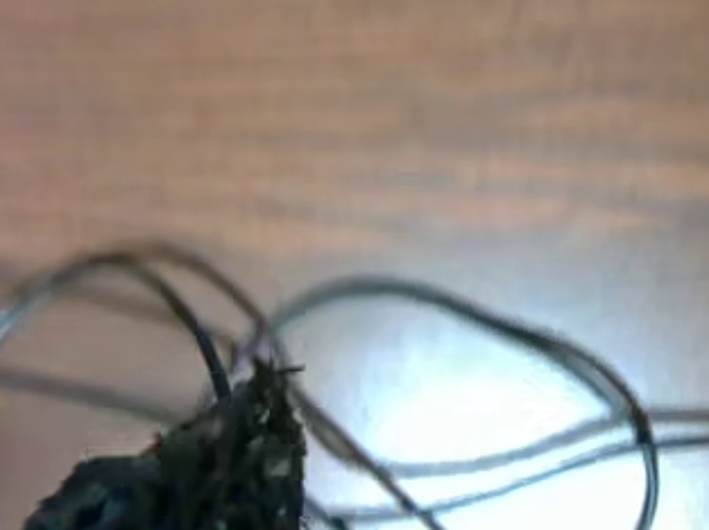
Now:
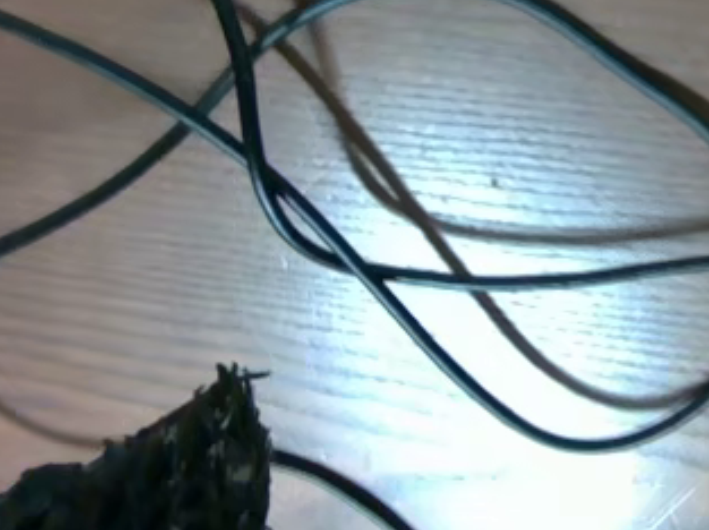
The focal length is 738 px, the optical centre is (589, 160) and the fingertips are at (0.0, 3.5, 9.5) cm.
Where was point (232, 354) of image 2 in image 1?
out of view
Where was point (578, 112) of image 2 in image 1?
[470, 367]
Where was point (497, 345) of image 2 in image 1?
out of view
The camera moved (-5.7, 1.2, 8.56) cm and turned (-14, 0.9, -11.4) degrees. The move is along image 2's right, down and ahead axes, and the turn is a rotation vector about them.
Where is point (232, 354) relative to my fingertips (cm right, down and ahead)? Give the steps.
Same point in image 1: out of view, so can't triangulate
Depth ~ 24.7 cm
Right of the camera ~ -12.1 cm
Down from the camera ~ 6.6 cm
From the fingertips = (right, down, depth) - fingertips = (-12.1, 6.6, 24.7) - (0.0, 3.5, 9.5) = (-12.1, 3.1, 15.2) cm
If I closed now, would that point be between the fingertips? no
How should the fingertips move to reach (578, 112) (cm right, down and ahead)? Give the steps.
Same point in image 1: (470, 367)
Lens distortion: small
Corrected for the turn = (470, 367) rotated by (14, -0.9, 11.4) degrees = (442, 155)
Disparity in x = 442 - 578 = -136 px
Pixels from centre = 442 - 589 = -147 px
Depth = (focal length * move right - pixels from centre * move ahead) / disparity = (738 * (-5.7) - (-147) * 8.56) / (-136) = (-4206.6 - (-1258.32)) / (-136) = -2948.28 / (-136) = 21.7 cm
Right of the camera = (x - centre x) * depth / focal length = (578 - 589) * 21.7 / 738 = -0.3 cm
Down from the camera = (y - centre y) * depth / focal length = (112 - 160) * 21.7 / 738 = -1.4 cm
From the fingertips = (right, down, depth) - fingertips = (-0.3, -1.4, 21.7) - (0.0, 3.5, 9.5) = (-0.3, -4.9, 12.2) cm
If I closed now, would that point be between the fingertips? no
